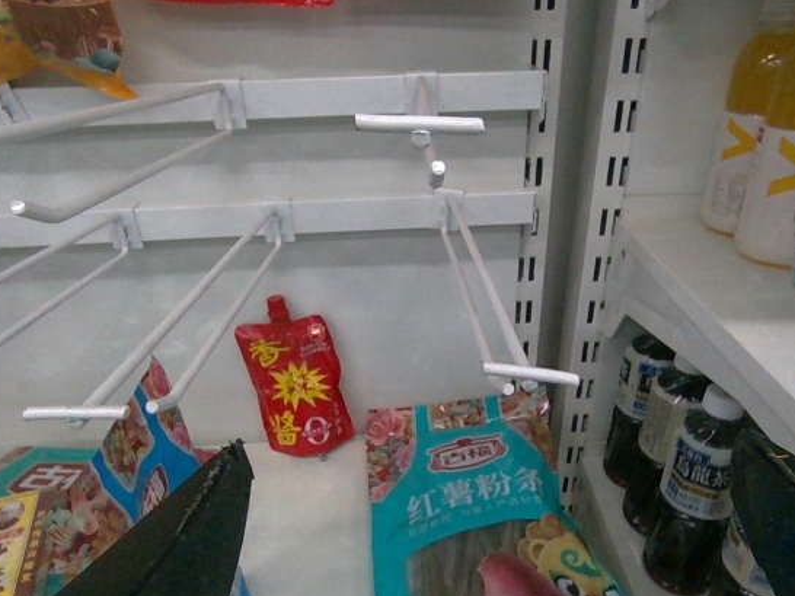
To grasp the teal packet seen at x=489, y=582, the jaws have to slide right.
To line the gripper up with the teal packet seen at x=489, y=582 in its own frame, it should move 34 mm to the right and 307 mm down.
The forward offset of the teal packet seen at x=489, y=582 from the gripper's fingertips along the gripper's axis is 208 mm.
